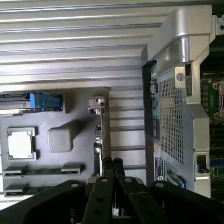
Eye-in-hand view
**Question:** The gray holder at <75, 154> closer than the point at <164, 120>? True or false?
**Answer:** false

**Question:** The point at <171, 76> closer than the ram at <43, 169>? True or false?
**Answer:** true

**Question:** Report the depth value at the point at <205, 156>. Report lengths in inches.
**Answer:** about 8.0 inches

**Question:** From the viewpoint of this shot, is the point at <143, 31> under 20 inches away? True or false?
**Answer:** true

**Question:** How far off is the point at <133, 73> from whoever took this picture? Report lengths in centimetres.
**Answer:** about 36.3 centimetres

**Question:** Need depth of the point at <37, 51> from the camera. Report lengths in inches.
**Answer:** about 13.8 inches

